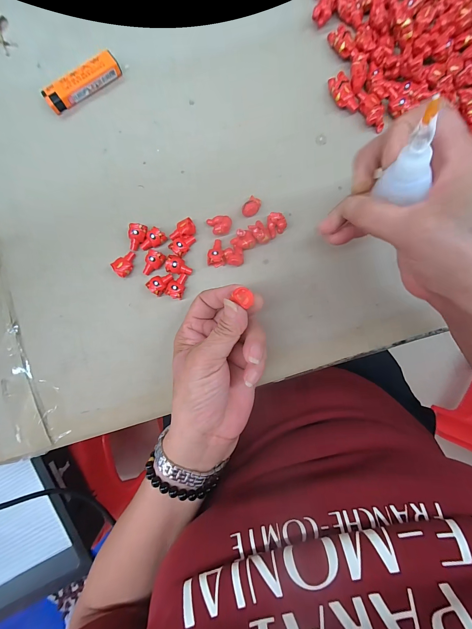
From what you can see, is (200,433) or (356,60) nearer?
(200,433)

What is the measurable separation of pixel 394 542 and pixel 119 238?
1.027ft

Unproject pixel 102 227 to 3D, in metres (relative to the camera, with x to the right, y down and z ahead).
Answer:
(-0.133, -0.087, 0.268)

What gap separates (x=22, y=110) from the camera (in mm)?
275

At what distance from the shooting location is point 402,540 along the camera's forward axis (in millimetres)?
154

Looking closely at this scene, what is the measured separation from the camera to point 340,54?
0.266m

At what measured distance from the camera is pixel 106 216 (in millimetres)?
269

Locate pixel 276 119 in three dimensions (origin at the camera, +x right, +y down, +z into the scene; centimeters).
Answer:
(4.1, -19.9, 27.4)

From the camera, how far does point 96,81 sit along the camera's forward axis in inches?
10.77

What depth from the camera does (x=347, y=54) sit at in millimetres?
265

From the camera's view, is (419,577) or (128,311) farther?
(128,311)

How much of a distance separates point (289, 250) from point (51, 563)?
0.700 metres

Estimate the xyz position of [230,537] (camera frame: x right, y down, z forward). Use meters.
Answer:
(-0.004, 0.150, 0.181)

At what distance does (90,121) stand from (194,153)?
113mm

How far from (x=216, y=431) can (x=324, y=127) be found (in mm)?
304

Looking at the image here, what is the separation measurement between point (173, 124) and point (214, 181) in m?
0.071

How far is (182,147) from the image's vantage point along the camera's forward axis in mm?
275

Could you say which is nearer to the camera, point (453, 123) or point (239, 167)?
point (453, 123)

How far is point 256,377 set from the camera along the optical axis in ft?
0.680

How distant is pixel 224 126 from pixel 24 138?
0.660 feet

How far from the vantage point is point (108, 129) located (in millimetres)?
275
